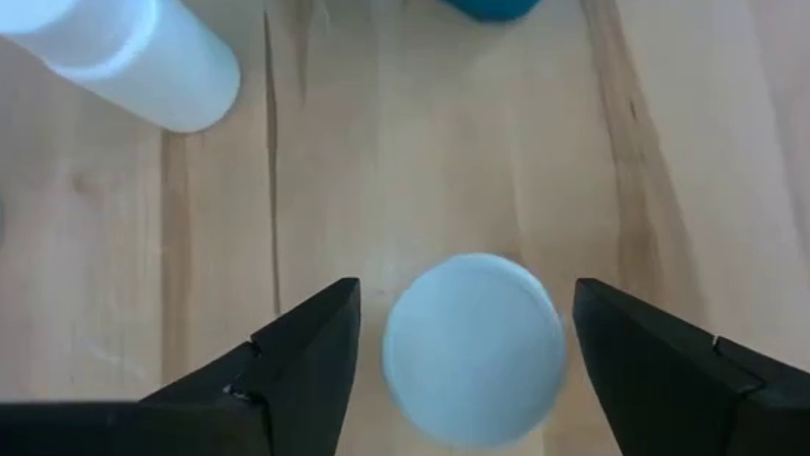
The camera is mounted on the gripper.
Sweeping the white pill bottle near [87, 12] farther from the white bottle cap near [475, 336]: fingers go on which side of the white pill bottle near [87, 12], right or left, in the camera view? Right.
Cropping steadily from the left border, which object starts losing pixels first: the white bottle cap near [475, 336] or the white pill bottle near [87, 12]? The white pill bottle.
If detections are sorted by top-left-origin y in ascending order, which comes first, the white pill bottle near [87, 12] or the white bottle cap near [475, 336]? The white pill bottle.
